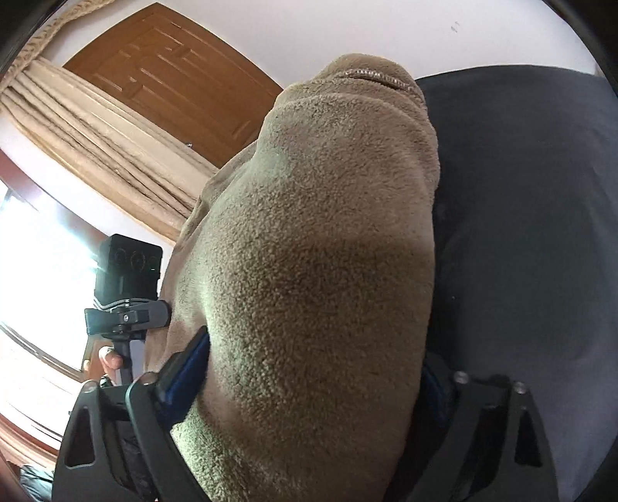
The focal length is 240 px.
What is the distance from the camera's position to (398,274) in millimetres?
70

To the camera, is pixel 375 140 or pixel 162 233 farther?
pixel 162 233

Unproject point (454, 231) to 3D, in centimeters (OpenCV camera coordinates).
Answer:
(8.3, -1.9, 11.3)

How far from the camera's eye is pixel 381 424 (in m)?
0.062

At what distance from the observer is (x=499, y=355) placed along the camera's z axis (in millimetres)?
71

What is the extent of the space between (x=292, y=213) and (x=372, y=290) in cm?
3.5

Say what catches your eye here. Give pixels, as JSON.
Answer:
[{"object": "dark cloth", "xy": [522, 193]}]

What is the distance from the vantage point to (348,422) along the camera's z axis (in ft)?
0.199

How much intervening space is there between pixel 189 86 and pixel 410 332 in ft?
5.464

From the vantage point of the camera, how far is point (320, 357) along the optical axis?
64 millimetres

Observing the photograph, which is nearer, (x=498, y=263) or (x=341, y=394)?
(x=341, y=394)

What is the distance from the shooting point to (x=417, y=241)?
7.4 cm

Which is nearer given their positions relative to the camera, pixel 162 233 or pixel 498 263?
pixel 498 263

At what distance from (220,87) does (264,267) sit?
169.4 cm

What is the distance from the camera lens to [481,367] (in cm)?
7.5

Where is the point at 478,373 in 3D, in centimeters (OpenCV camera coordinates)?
(7.4, 4.5, 7.5)

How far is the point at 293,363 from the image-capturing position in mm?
65

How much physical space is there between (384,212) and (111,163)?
3.607 ft
